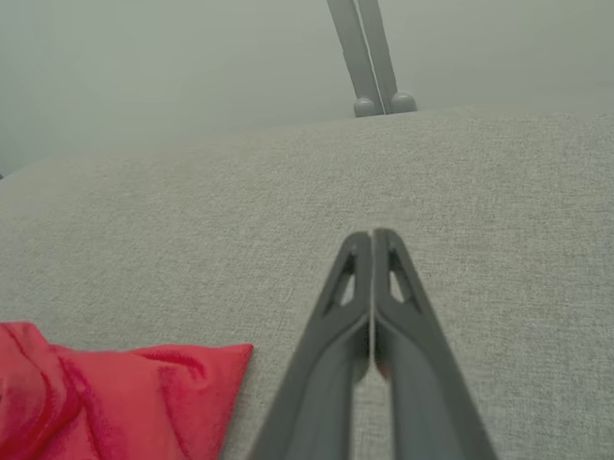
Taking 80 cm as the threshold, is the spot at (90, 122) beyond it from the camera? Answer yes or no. Yes.
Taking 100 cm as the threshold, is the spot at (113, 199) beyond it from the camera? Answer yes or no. No.
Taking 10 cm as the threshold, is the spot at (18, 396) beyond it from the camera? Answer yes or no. Yes.
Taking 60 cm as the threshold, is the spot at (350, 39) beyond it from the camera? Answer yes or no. Yes.
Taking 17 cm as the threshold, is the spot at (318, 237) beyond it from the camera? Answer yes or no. Yes.
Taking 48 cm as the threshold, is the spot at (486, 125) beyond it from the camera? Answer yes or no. No.
